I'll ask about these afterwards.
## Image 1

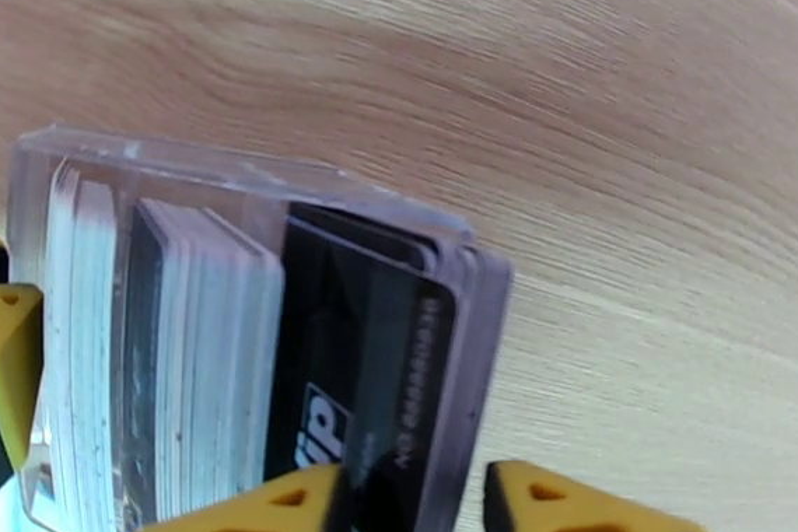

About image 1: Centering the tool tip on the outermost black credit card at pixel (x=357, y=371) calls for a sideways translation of 1.1 cm left.
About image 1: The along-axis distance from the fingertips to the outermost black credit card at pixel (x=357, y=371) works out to 1.1 cm.
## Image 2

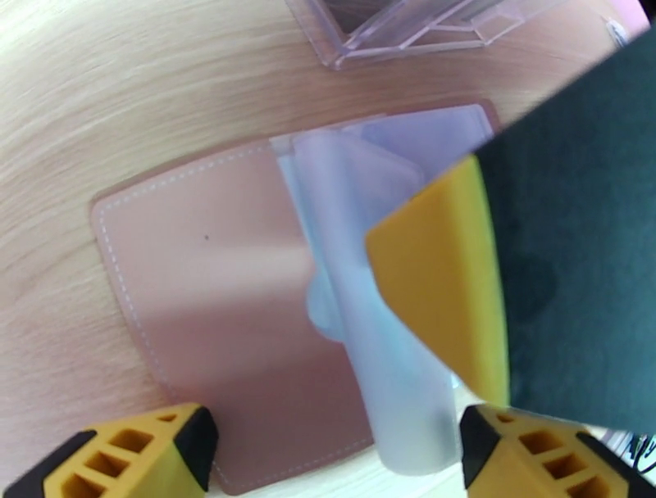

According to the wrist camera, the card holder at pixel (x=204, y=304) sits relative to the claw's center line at 2.7 cm up.
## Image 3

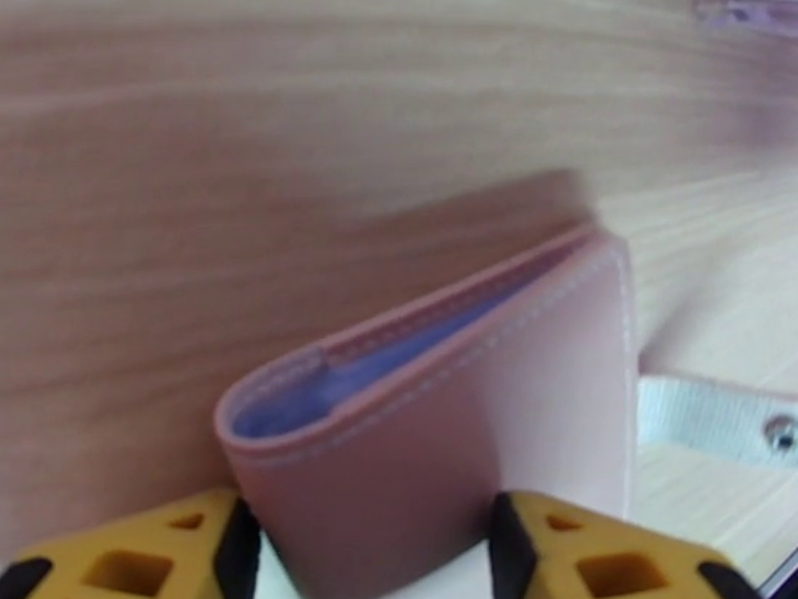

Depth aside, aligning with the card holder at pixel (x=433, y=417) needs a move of 0.7 cm right and 2.2 cm up.
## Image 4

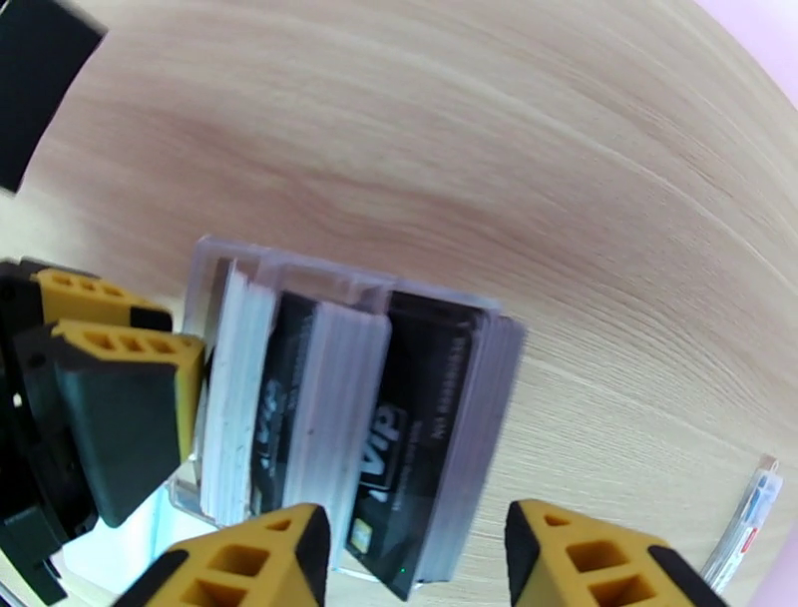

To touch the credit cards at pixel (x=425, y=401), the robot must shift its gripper 0.1 cm right, 1.4 cm up and 3.0 cm forward.
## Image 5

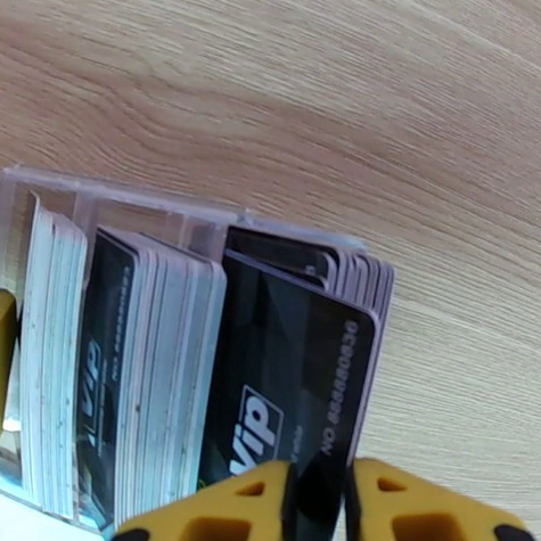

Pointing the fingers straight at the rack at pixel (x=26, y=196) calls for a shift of 10.6 cm left and 3.0 cm up.
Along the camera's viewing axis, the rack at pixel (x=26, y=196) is 15.0 cm out.
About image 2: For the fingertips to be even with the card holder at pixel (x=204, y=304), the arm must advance 2.2 cm.
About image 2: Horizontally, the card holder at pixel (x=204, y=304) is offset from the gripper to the left.
